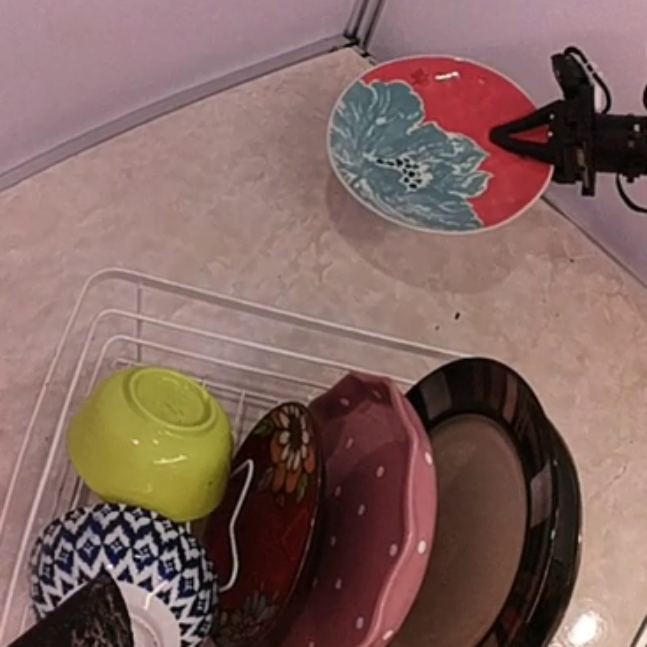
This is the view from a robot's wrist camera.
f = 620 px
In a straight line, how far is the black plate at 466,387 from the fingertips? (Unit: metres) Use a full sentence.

The gap from the gripper tips to the black plate at 466,387 is around 0.277 m.

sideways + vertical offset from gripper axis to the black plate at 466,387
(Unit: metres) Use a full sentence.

The sideways and vertical offset from the gripper's axis to the black plate at 466,387 is 0.049 m to the right and 0.119 m down.

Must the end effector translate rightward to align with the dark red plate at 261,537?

no

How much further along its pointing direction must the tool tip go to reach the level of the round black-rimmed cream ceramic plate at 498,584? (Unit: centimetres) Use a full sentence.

Counting only the direction the gripper points, the round black-rimmed cream ceramic plate at 498,584 is ahead of the jaw tips by 12.7 cm.

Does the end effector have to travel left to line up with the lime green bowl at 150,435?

yes

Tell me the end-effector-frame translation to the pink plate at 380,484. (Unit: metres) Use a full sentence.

Measured from the fingertips in the gripper's own frame, the pink plate at 380,484 lies 0.003 m to the left, 0.126 m down and 0.170 m forward.

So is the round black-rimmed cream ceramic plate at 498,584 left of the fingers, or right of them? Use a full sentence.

With the gripper as reference, the round black-rimmed cream ceramic plate at 498,584 sits to the right.

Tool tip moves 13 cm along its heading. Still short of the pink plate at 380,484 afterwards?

yes

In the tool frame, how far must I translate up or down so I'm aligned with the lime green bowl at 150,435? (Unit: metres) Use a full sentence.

The TCP, moving up or down in the end effector's frame to center on the lime green bowl at 150,435, needs to go 0.125 m down.

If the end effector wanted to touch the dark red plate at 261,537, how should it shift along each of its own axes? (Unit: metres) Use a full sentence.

The hand-frame displacement from the fingertips to the dark red plate at 261,537 is 0.070 m to the left, 0.174 m down and 0.176 m forward.

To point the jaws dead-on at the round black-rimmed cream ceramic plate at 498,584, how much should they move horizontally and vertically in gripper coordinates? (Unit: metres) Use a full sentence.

Aligning the claw with the round black-rimmed cream ceramic plate at 498,584 in the tool frame takes 0.054 m to the right and 0.156 m down.

